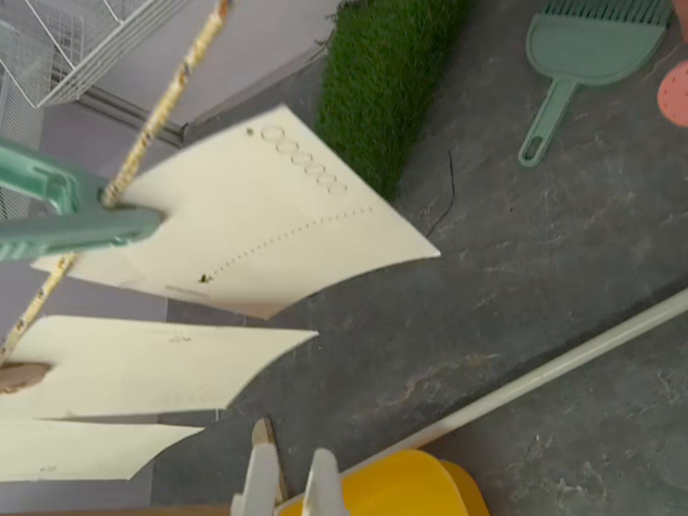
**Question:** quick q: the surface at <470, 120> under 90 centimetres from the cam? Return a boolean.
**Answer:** True

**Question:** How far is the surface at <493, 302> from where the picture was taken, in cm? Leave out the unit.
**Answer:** 53.7

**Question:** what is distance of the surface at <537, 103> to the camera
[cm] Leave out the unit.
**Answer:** 55.3

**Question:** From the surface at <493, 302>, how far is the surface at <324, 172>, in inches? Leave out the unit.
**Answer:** 16.0

